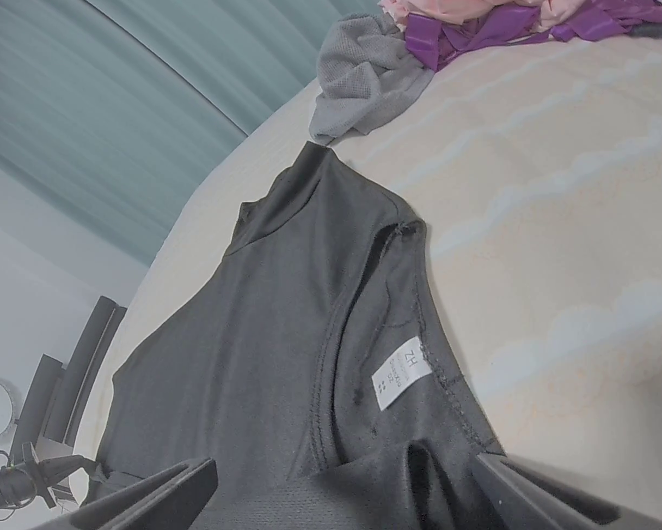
Looking at this photo, what's the depth of the spot at pixel 535,243?
[A] 111 mm [B] 242 mm [C] 1153 mm [D] 528 mm
[A]
Can you estimate how far the spot at pixel 491,116 is from the spot at pixel 469,494?
[A] 469 mm [B] 238 mm [C] 925 mm
[B]
Camera distance of the spot at pixel 185,132?
[A] 891 mm [B] 1546 mm
[B]
Camera-to-spot at pixel 491,116 range?
[A] 110 mm [B] 190 mm
[B]
Distance of the spot at pixel 365,359 from the lens?
[A] 42 mm [B] 74 mm [C] 131 mm
[C]
Quick one: depth of the spot at pixel 469,494?
[A] 174 mm [B] 283 mm [C] 66 mm [D] 108 mm
[C]
Please verify whether the lens is less than 640 mm from the spot at pixel 337,147.
[A] No [B] Yes
[B]
What is the depth value of the spot at pixel 389,222?
[A] 167 mm [B] 291 mm [C] 882 mm [D] 506 mm
[A]
